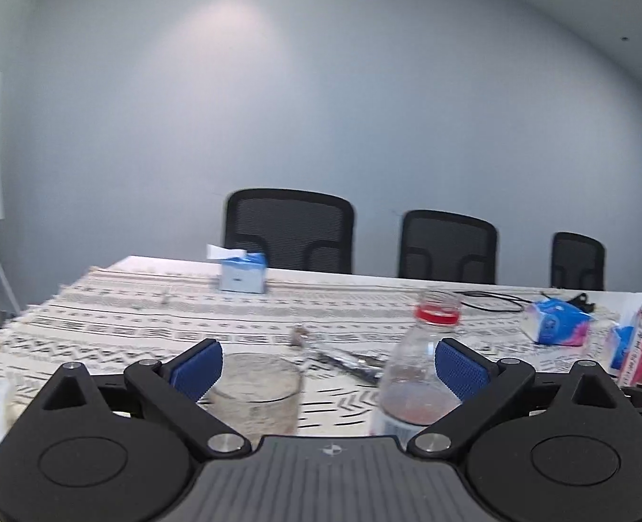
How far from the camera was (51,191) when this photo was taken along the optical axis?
150.6cm

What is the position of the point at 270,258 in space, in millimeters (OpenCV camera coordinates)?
(-165, -7, 1141)

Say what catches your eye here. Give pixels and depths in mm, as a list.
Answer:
- mug (257, 392): 245 mm

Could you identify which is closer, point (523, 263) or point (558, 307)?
point (558, 307)

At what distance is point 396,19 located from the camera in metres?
1.660

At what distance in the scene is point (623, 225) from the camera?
2.090 m

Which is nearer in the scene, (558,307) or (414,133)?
(558,307)

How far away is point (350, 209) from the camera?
1.153 meters

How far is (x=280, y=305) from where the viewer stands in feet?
2.353

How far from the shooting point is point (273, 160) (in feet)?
5.628

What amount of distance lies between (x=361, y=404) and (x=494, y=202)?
1.877 meters

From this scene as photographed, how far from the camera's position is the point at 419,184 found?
1.828m

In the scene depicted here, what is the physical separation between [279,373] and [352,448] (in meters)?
0.215

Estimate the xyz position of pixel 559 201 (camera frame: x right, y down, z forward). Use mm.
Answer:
(1602, -410, 1945)

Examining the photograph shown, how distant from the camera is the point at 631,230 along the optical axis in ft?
6.947

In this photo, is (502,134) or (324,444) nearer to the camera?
(324,444)

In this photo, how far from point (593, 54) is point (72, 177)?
378.9 cm

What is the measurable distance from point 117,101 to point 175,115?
36.9 cm
